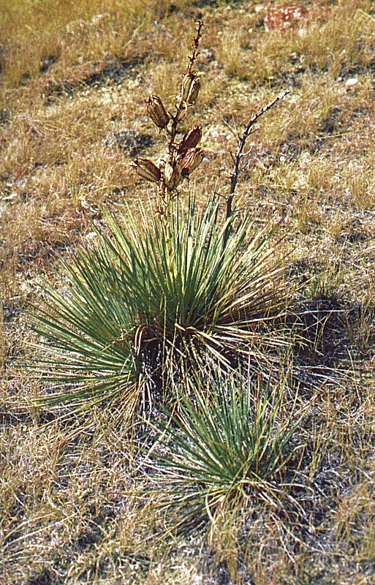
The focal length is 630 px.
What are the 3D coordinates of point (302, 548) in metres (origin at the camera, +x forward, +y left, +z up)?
(2.39, -0.43, -0.96)

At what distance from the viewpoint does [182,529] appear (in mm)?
2533

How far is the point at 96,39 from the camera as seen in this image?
6.47 meters

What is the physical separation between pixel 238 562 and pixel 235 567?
0.05m

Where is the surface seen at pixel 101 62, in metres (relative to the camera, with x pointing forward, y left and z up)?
(6.30, 0.85, 2.28)

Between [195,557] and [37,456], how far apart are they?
2.93 ft

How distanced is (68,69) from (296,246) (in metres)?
3.54

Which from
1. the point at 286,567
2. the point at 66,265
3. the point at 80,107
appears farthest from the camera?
the point at 80,107

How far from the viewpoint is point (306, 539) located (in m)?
2.41

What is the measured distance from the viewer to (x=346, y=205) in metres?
4.21

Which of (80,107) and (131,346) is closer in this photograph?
(131,346)

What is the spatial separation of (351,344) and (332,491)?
906 millimetres

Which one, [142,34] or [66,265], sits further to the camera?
[142,34]

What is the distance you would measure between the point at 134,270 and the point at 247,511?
115cm

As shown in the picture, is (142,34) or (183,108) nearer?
(183,108)

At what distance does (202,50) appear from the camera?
605cm

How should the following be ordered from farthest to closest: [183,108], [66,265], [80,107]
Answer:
[80,107] → [66,265] → [183,108]

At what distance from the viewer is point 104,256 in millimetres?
3105

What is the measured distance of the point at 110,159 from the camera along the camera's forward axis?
5.02 metres

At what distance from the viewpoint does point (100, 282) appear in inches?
119

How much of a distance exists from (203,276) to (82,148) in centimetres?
264

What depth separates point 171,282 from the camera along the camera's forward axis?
2969 mm

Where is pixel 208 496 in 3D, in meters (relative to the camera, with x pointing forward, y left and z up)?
(2.61, -0.09, -0.84)
